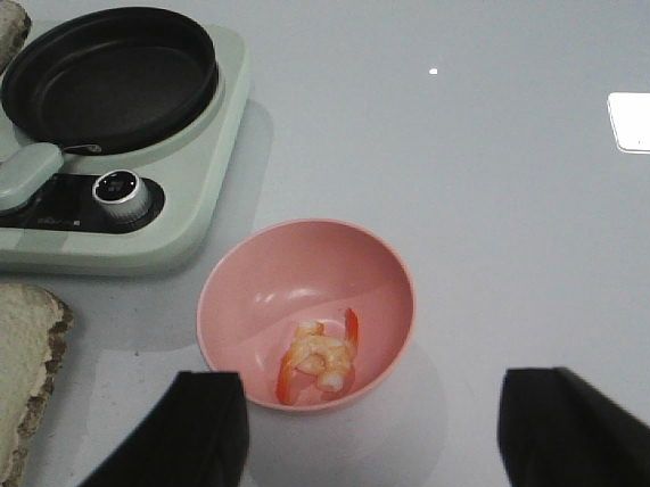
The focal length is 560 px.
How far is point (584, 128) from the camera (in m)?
0.511
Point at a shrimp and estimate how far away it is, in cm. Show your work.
Position in the image: (320, 355)
Edges: (280, 366), (357, 346)
Size in the image = √((357 - 280)² + (366 - 346)²) = 80 px
Actual size ≈ 5.2 cm
Depth = focal length · actual size / size in the image = 560 · 5.2 / 80 = 36.4 cm
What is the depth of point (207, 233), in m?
0.451
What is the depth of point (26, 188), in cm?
35.2
